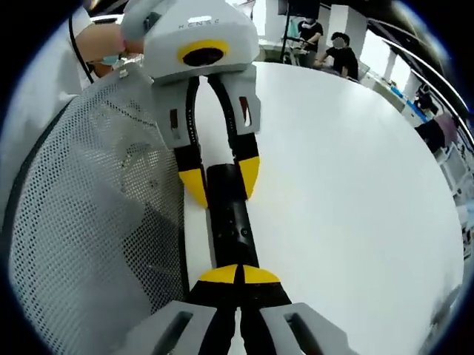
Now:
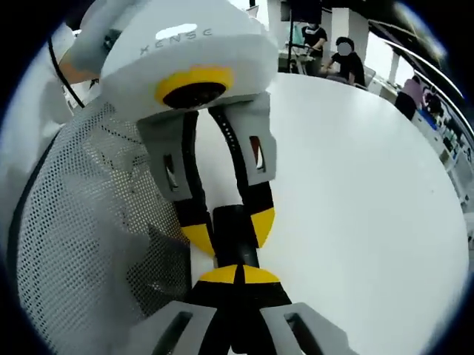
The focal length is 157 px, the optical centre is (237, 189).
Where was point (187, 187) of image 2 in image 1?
[186, 135]
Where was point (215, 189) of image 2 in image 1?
[209, 153]
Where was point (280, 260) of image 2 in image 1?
[269, 212]
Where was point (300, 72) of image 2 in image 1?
[293, 63]
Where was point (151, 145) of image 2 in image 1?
[162, 101]
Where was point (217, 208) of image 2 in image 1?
[211, 166]
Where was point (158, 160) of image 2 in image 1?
[165, 114]
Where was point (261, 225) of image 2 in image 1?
[248, 172]
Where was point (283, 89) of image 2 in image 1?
[275, 78]
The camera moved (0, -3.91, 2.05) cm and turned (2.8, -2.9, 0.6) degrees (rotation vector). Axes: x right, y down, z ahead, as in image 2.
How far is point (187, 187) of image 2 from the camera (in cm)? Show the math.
Same point in image 1: (186, 135)
Lens distortion: small
Without the rotation = (186, 135) rotated by (-2.8, 2.9, -0.6) degrees = (195, 145)
Shift in y = 145 - 187 = -42 px
Pixels from centre = 145 - 189 = -44 px
Depth = (focal length × move down - pixels from centre × move ahead) / shift = (157 × (-3.91) - (-44) × 2.05) / (-42) = (-613.87 - (-90.2)) / (-42) = -523.67 / (-42) = 12.5 cm
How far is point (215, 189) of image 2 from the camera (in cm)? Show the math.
Same point in image 1: (209, 153)
Lens distortion: small
Without the rotation = (209, 153) rotated by (-2.8, 2.9, -0.6) degrees = (217, 161)
Shift in y = 161 - 189 = -28 px
Pixels from centre = 161 - 189 = -28 px
Depth = (focal length × move down - pixels from centre × move ahead) / shift = (157 × (-3.91) - (-28) × 2.05) / (-28) = (-613.87 - (-57.4)) / (-28) = -556.47 / (-28) = 19.9 cm
